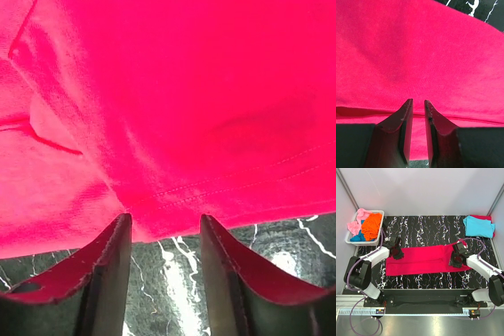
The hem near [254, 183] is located 48 mm from the end effector's fingertips.
